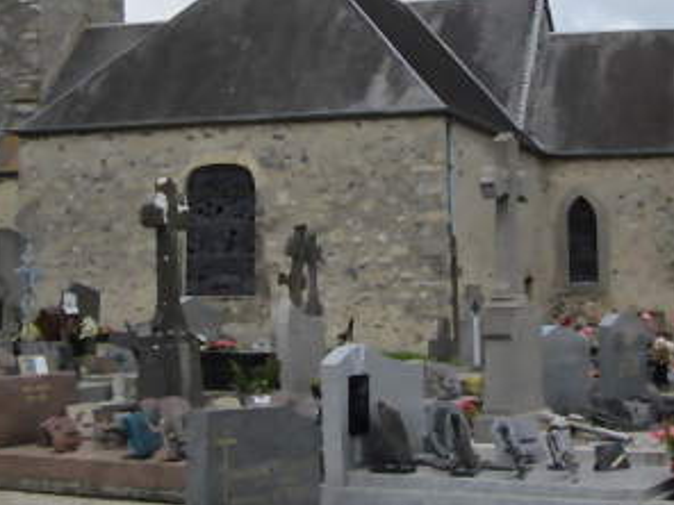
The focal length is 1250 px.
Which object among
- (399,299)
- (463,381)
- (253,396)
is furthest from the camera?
(399,299)

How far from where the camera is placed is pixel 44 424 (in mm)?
11140

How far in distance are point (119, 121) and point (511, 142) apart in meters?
8.43

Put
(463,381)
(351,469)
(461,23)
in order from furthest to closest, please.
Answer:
(461,23)
(463,381)
(351,469)

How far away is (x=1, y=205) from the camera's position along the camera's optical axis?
25197 mm

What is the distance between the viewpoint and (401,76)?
19586mm

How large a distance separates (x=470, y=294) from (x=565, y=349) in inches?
247

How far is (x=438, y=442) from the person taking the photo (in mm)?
9790

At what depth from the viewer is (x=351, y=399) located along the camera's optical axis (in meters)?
9.36

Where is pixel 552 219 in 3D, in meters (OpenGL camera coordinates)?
(4.16, 0.63, -23.87)

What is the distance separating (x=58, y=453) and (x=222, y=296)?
9728 mm

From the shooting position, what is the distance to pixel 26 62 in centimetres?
2712

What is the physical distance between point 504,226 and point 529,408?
12.0 feet

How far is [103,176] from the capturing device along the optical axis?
2115 cm

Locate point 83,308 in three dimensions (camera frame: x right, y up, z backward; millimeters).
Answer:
(-3708, -797, -18962)

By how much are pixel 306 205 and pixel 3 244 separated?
4.55m

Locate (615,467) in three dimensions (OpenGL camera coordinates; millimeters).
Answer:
(2093, -1615, -9343)

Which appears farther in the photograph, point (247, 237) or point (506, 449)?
point (247, 237)

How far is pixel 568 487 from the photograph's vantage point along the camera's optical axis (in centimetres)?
867

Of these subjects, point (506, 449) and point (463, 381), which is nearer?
point (506, 449)

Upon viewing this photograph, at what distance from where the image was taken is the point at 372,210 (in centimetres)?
1955

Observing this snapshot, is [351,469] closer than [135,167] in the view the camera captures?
Yes

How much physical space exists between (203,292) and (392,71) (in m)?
4.70
